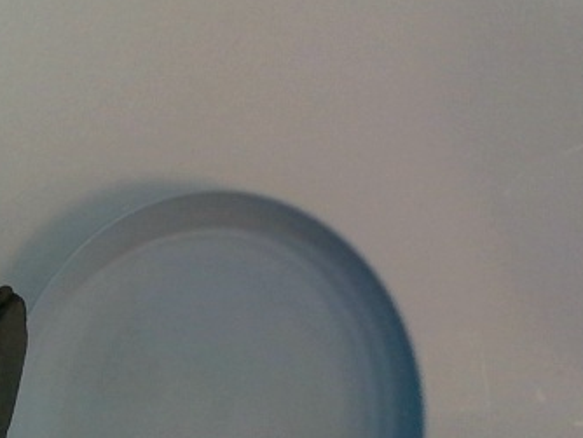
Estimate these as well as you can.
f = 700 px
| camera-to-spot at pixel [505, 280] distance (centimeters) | 43.2 |
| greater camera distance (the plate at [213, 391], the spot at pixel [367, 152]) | spot at pixel [367, 152] |
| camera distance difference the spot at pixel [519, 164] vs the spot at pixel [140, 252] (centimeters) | 14.7 |
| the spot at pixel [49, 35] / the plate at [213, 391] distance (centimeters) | 18.9 |
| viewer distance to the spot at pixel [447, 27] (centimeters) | 47.2 |
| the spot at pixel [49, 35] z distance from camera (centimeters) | 33.3 |
